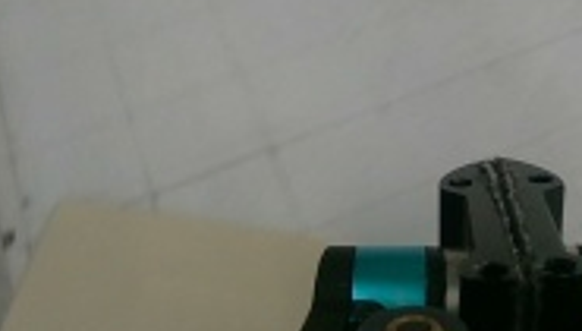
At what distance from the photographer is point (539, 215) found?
0.254ft

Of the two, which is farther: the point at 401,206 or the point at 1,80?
the point at 1,80

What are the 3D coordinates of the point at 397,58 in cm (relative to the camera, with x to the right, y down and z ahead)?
(2.2, -2.2, 14.2)

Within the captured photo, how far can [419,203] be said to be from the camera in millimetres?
125

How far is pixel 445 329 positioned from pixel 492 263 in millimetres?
11

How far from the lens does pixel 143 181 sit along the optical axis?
0.138 meters

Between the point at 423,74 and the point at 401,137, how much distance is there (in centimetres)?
1.6

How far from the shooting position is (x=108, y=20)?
0.161m

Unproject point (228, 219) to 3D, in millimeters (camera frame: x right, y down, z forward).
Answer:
(-11, 10, 131)

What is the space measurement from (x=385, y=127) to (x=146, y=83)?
0.051 metres

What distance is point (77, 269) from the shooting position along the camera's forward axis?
0.132m

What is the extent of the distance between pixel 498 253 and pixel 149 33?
0.106 meters

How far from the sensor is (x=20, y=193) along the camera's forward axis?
142mm

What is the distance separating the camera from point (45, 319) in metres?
0.128

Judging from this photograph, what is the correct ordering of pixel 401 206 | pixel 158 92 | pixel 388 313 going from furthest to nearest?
pixel 158 92 → pixel 401 206 → pixel 388 313

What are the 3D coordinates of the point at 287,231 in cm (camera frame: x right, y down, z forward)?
(0.0, 1.2, 12.7)

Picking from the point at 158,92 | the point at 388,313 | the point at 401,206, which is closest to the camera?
the point at 388,313

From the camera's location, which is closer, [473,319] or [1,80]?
[473,319]

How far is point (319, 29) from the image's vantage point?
149 mm

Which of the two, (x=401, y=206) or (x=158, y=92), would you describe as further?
(x=158, y=92)

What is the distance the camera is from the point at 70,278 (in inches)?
5.16
